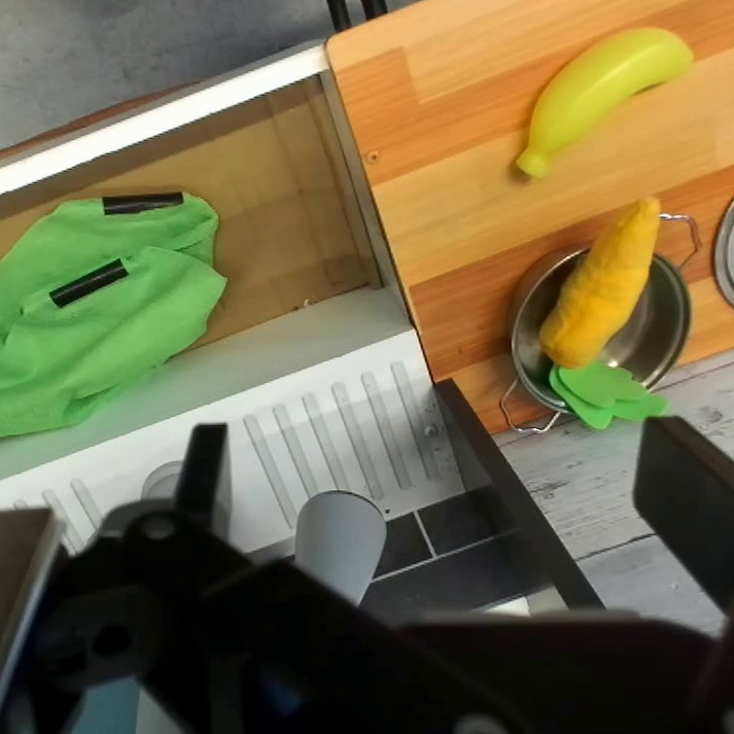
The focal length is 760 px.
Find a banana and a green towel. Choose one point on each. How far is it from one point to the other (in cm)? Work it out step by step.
Banana: pixel (604, 91), depth ≈ 35.1 cm
Green towel: pixel (65, 343), depth ≈ 48.3 cm
Offset across the image ≈ 31.5 cm
Depth offset = 48.3 - 35.1 = 13.2 cm
Total distance = √(offset across the image² + depth offset²) = √(31.5² + 13.2²) = 34.2 cm
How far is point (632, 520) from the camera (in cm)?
35.3
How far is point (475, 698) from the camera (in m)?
0.072
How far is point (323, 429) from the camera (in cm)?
44.3
